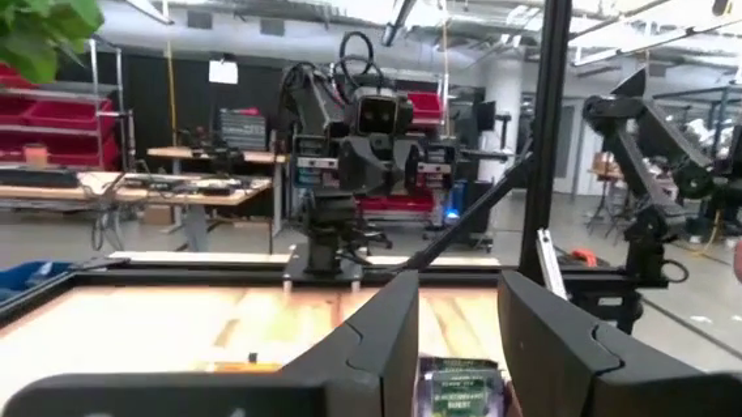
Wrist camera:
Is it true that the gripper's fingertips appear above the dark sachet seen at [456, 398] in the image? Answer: Yes.
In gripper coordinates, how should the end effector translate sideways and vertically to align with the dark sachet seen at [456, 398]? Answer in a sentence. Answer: You'd move 0.6 in to the right and 7.1 in down.
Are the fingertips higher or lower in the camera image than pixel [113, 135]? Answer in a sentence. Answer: In the camera image, the fingertips appear lower than pixel [113, 135].
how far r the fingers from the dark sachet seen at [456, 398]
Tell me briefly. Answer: 9.4 in from the fingertips.
